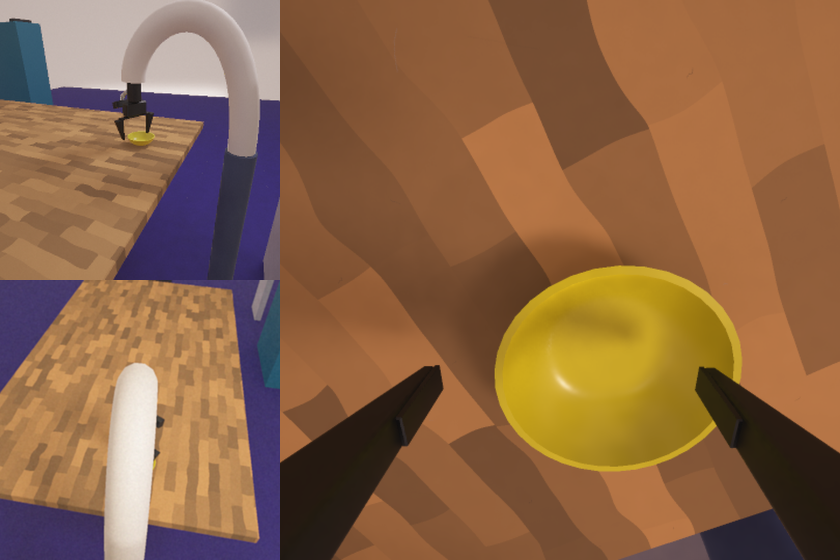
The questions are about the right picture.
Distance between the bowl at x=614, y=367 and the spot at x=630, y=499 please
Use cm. 10 cm
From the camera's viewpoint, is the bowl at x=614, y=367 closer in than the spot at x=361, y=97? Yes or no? No
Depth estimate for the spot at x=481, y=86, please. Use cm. 10 cm
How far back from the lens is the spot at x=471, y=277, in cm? 12 cm
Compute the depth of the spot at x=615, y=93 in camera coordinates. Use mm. 99 mm
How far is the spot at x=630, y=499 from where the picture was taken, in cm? 17 cm
